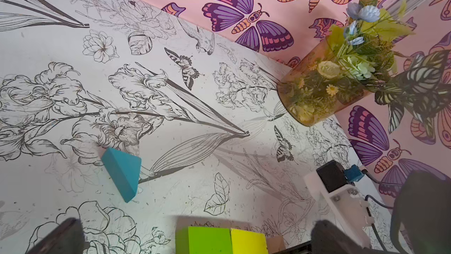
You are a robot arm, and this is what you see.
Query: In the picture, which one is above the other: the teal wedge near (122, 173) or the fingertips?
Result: the teal wedge near (122, 173)
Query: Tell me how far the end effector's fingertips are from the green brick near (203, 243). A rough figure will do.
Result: approx. 20 centimetres
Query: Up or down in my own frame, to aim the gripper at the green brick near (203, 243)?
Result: down
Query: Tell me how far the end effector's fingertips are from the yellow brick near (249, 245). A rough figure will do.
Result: approx. 25 centimetres
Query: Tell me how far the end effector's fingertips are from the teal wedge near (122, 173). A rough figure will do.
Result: approx. 19 centimetres
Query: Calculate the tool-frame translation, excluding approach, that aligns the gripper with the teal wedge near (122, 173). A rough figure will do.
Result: 8 centimetres left, then 10 centimetres down
